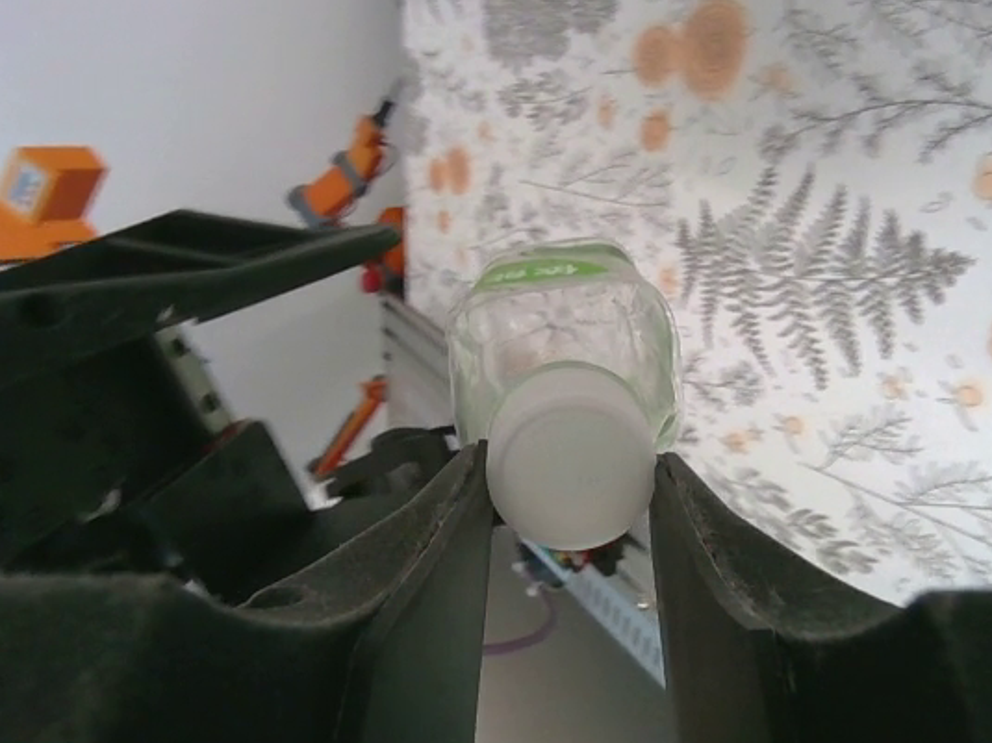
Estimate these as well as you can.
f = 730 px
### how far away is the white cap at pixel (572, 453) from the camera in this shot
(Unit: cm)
13.2 cm.

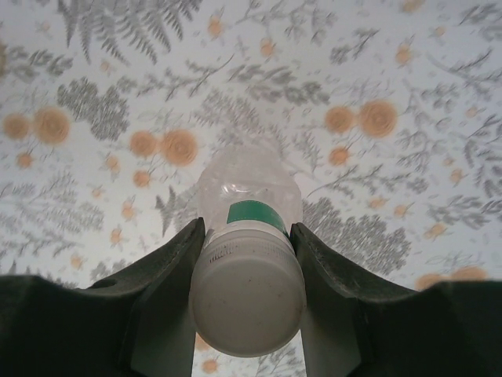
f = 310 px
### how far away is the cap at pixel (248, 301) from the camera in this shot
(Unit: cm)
10.3 cm.

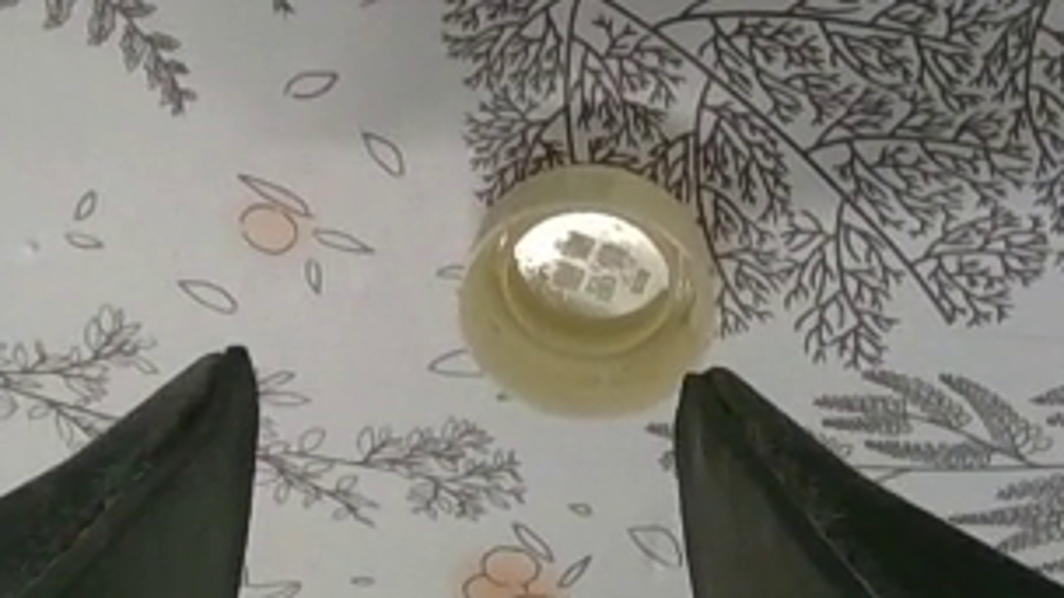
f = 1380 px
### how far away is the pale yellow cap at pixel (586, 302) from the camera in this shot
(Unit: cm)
16.8 cm.

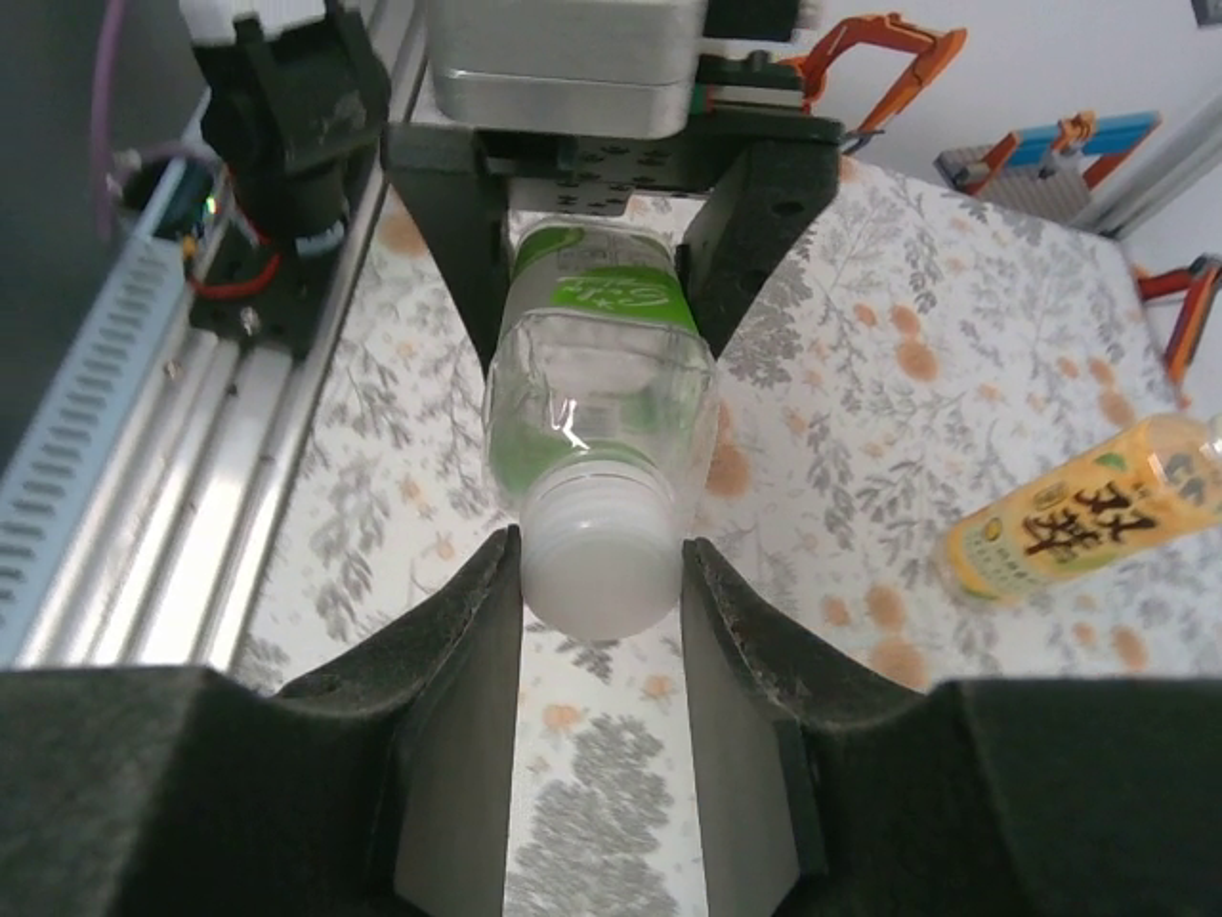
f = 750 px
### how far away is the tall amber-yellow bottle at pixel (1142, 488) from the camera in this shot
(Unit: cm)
37.6 cm.

